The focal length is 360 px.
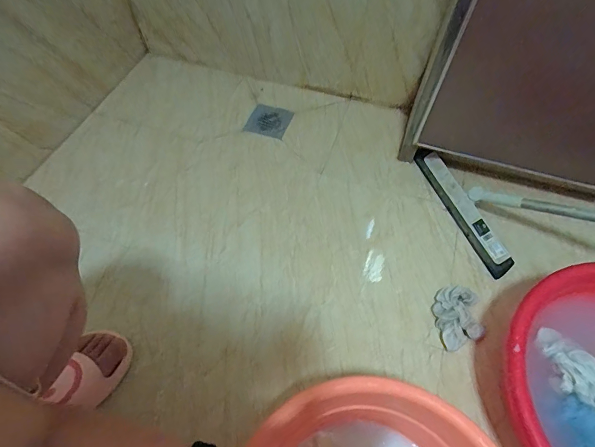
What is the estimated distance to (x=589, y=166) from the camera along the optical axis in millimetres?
654

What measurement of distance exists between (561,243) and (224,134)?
733 mm

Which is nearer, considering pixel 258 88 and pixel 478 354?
pixel 478 354

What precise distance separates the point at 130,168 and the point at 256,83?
0.38 metres

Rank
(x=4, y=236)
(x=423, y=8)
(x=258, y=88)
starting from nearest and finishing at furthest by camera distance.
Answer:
1. (x=4, y=236)
2. (x=423, y=8)
3. (x=258, y=88)

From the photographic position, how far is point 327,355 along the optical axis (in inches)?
22.78

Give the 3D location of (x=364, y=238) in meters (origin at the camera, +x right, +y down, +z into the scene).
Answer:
(0.129, 0.030, 0.686)

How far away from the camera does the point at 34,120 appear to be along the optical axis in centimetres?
77.2

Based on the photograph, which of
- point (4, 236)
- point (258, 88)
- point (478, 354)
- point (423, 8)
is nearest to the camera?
point (4, 236)

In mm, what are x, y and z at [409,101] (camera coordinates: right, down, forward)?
(262, -284, 833)

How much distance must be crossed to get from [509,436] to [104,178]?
837mm

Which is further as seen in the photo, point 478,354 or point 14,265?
point 478,354

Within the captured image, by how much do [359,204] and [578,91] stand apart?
1.348 feet

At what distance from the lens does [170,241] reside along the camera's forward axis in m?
0.68

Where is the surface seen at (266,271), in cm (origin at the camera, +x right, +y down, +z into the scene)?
(-5.6, 8.8, 65.2)

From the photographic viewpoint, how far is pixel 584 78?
1.909 ft

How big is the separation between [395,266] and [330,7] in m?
0.53

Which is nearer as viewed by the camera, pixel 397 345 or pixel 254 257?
pixel 397 345

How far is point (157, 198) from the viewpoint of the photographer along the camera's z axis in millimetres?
726

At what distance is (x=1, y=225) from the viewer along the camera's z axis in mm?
244

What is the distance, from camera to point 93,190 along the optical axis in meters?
0.72

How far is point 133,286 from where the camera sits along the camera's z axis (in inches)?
25.25

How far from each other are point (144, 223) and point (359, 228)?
420 millimetres
